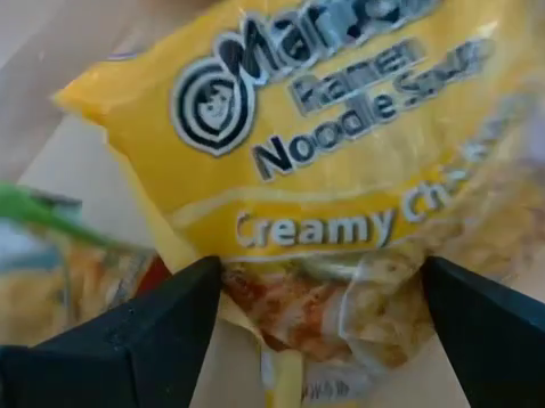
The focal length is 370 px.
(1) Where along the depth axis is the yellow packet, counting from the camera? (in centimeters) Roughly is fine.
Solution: 9 cm
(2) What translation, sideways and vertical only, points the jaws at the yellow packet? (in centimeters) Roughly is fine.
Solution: right: 0 cm, up: 4 cm
